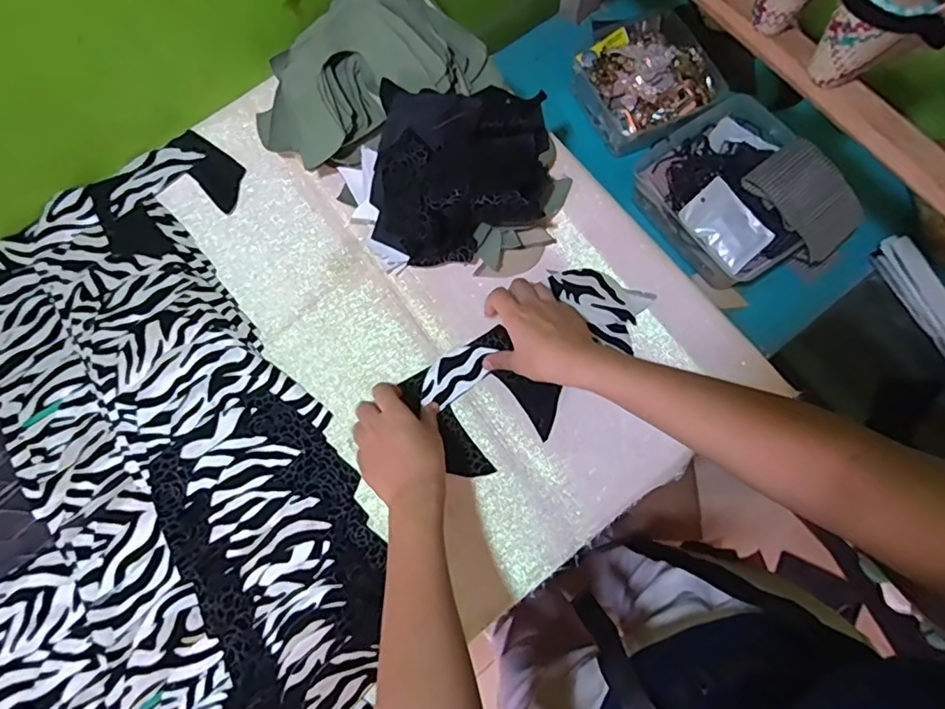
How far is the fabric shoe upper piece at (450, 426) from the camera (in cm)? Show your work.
Edge pixels: (445, 459), (560, 387)
Real size ≈ 13.3 cm
Size in the image = √((560 − 445)² + (459 − 387)²) = 136 px
Focal length ≈ 560 px
Depth = focal length × real size ÷ size in the image = 560 × 13.3 ÷ 136 = 54.8 cm
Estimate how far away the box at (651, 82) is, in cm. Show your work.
Edge pixels: (586, 114), (697, 41)
Real size ≈ 17.8 cm
Size in the image = √((697 − 586)² + (114 − 41)²) = 133 px
Depth = focal length × real size ÷ size in the image = 560 × 17.8 ÷ 133 = 74.9 cm
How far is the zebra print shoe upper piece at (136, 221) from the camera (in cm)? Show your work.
Edge pixels: (109, 242), (245, 168)
Real size ≈ 16.9 cm
Size in the image = √((245 − 109)² + (242 − 168)²) = 155 px
Depth = focal length × real size ÷ size in the image = 560 × 16.9 ÷ 155 = 61.1 cm
